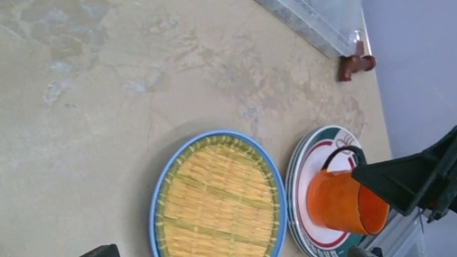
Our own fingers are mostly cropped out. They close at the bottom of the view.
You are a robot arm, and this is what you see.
**Question:** What side-to-side motion aligns the claw with the yellow woven plate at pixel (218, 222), in centimetres? A rough figure will do.
**Answer:** Estimate: 3 cm left.

**Question:** If the end effector travels 40 cm straight along where it's pointed, does it stop short of the yellow woven plate?
**Answer:** no

